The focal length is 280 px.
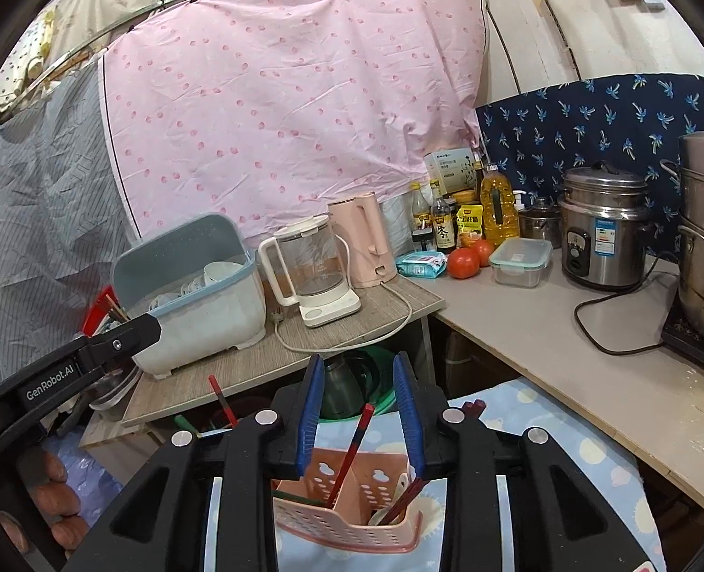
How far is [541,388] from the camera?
14.63 inches

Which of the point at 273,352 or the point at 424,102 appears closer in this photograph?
the point at 273,352

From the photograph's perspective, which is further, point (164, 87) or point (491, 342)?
point (164, 87)

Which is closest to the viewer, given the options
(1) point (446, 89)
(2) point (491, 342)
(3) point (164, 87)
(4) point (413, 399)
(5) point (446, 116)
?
(4) point (413, 399)

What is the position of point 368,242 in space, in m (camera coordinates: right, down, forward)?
(0.041, -0.110, 0.722)

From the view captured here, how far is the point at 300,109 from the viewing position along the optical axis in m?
0.734

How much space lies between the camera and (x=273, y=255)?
2.155ft

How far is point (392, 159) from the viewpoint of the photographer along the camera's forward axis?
2.988ft

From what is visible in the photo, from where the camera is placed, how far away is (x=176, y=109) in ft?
1.962

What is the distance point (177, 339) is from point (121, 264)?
28.5 cm

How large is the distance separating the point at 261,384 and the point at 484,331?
477mm

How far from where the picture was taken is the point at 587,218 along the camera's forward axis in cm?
43.4

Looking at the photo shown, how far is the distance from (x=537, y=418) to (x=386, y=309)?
39.7cm

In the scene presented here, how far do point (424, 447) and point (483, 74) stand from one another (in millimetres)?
1324

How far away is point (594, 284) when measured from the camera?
0.469 m

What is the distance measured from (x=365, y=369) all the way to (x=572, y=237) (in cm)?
63.3

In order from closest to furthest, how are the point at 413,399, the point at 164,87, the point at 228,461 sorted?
the point at 228,461, the point at 413,399, the point at 164,87

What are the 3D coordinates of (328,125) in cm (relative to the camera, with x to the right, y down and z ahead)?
(-7.4, -49.6, 78.1)

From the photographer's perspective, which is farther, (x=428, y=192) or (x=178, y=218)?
(x=428, y=192)

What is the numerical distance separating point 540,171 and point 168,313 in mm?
1193

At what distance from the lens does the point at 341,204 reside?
2.306 feet

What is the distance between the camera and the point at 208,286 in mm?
533

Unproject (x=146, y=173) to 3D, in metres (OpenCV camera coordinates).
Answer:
(-0.608, -0.335, 0.633)
